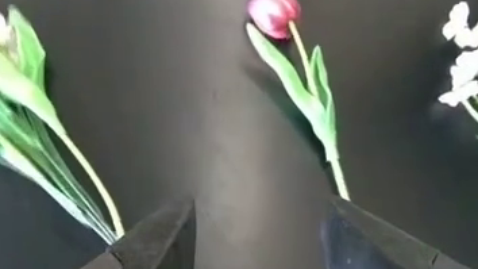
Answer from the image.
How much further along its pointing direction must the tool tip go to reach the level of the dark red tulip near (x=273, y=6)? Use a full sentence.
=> The approach-axis offset between the TCP and the dark red tulip near (x=273, y=6) is 0.266 m.
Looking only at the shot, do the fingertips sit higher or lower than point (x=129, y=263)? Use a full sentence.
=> The fingertips are higher in the shot.
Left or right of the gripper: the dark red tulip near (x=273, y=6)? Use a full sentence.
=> Relative to my fingers, the dark red tulip near (x=273, y=6) is on my right.
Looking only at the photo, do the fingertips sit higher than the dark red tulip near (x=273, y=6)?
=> No.
